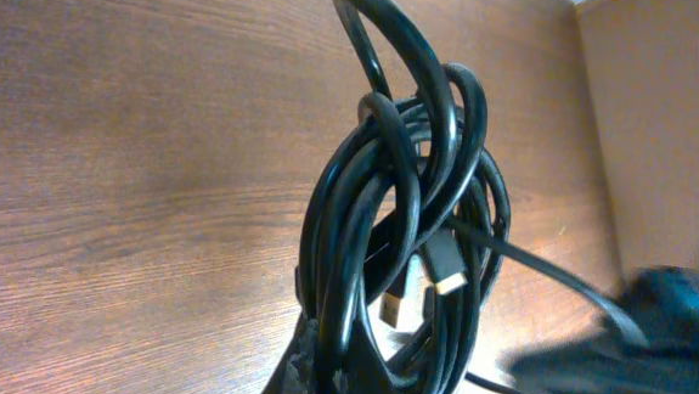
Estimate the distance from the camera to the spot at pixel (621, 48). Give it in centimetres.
84.8 cm
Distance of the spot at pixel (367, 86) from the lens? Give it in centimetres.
42.4 cm
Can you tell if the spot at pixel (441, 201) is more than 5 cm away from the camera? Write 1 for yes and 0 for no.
1
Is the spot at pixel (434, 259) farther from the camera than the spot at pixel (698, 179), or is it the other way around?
the spot at pixel (698, 179)
